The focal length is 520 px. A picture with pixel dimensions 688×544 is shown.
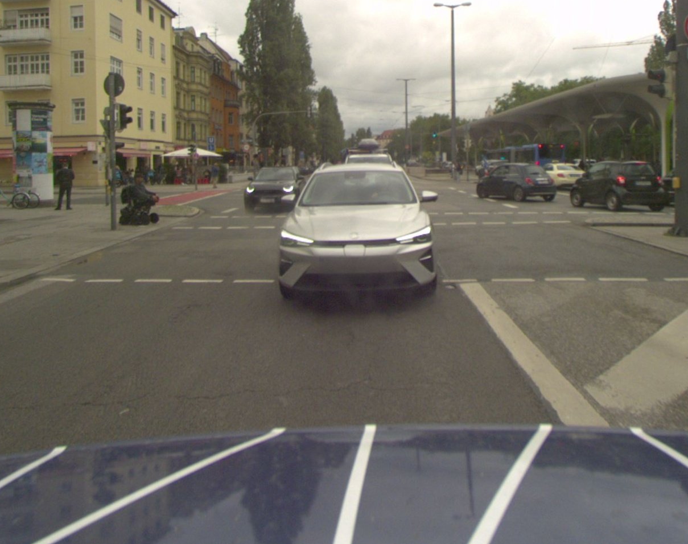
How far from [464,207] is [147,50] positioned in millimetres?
40778

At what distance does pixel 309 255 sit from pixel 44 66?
4339cm

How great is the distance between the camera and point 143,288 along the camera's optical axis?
7.58 metres

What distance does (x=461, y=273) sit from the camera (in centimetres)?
760

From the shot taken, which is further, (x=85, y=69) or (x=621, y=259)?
(x=85, y=69)

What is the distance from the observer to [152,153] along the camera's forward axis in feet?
147

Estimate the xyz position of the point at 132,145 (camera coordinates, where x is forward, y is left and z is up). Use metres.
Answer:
(44.52, 18.16, 11.01)

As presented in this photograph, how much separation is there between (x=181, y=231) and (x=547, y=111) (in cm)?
4269

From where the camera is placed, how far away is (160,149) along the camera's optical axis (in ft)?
158

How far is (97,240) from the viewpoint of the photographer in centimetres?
1226

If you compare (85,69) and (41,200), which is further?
(85,69)

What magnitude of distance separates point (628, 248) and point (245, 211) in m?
13.0

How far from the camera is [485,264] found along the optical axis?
8178 millimetres

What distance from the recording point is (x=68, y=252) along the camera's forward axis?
34.8ft

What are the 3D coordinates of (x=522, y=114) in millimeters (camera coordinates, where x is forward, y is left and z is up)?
(52793, -19416, 16810)

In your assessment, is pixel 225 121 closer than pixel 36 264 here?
No

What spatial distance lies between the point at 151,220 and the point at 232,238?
3455 millimetres

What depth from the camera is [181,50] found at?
178 ft

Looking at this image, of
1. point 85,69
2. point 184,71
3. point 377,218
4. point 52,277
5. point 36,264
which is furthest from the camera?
point 184,71

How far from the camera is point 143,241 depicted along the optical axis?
40.1 feet

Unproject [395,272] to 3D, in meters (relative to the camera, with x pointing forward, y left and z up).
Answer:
(5.17, -0.52, 0.02)

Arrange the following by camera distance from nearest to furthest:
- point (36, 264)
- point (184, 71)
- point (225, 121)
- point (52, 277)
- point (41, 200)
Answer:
point (52, 277) → point (36, 264) → point (41, 200) → point (184, 71) → point (225, 121)

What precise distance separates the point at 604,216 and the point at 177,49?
51627 millimetres
